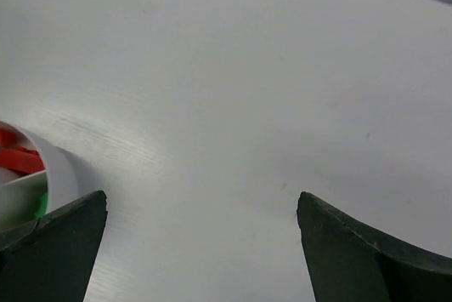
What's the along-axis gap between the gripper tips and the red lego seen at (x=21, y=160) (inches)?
5.0in
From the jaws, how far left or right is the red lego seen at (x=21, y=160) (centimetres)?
left 18.5cm
